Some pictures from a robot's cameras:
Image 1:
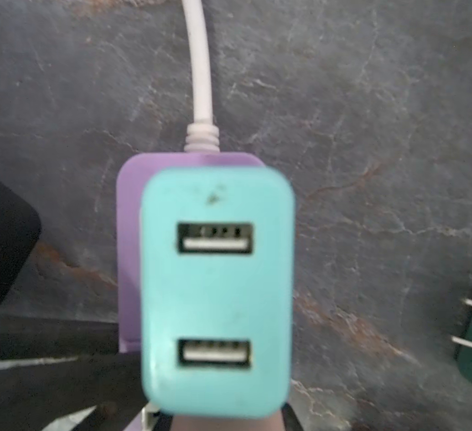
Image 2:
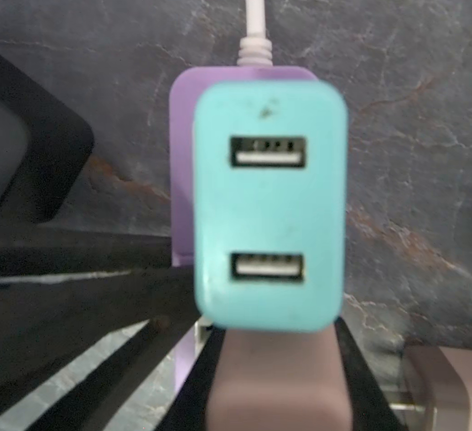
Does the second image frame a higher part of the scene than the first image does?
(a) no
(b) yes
a
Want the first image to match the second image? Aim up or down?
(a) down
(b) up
a
